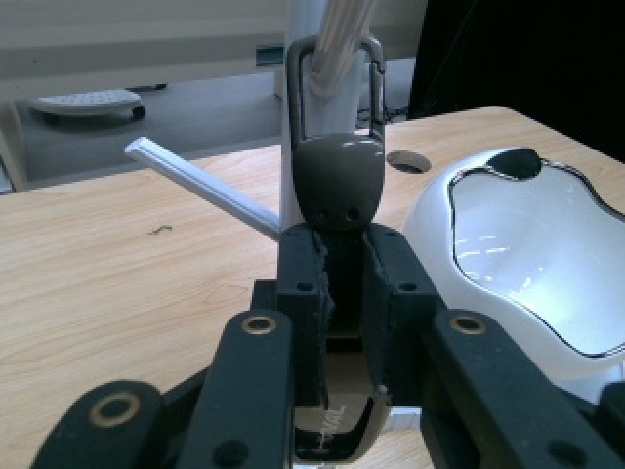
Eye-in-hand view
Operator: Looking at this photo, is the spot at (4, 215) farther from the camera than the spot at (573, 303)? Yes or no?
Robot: yes
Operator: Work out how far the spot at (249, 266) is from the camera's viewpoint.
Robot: about 31.7 cm
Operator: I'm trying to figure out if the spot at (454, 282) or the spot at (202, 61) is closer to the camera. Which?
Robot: the spot at (454, 282)
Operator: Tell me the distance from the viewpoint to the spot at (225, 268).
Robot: about 31.4 cm
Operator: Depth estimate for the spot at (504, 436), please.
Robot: about 5.0 cm
